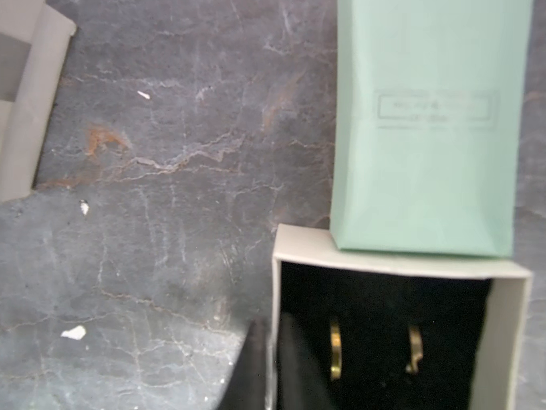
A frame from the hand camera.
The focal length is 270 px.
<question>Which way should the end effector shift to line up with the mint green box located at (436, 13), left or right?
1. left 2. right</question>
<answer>2</answer>
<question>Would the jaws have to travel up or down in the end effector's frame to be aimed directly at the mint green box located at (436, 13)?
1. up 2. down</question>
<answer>1</answer>
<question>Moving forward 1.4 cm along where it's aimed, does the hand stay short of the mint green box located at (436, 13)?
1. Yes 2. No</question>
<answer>1</answer>
